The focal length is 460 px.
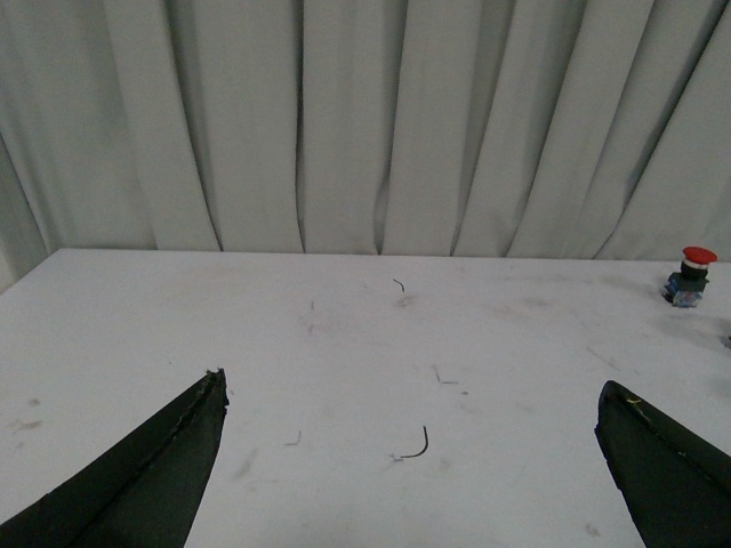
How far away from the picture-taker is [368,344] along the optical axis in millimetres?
522

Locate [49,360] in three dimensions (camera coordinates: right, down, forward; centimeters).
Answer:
(-34.0, 8.6, 48.3)

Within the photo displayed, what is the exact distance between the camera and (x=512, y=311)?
58.8cm

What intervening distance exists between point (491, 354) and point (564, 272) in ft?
0.81

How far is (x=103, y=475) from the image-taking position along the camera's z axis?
0.221ft

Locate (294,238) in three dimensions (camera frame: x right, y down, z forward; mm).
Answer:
(-107, -62, 676)

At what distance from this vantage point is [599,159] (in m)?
0.59

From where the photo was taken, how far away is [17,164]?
605 millimetres

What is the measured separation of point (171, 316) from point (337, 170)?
28.1cm

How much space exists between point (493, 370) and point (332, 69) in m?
0.39

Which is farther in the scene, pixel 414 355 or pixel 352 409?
pixel 414 355

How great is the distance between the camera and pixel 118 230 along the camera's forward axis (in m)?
0.67

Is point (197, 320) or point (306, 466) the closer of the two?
point (306, 466)

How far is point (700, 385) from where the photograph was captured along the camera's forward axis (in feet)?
1.58

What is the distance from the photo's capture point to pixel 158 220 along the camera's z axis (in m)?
0.65

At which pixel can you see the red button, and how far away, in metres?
(691, 275), 0.585 metres

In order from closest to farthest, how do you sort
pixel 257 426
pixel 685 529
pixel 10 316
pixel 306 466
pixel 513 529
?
pixel 685 529
pixel 513 529
pixel 306 466
pixel 257 426
pixel 10 316

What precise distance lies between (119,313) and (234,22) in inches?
14.47
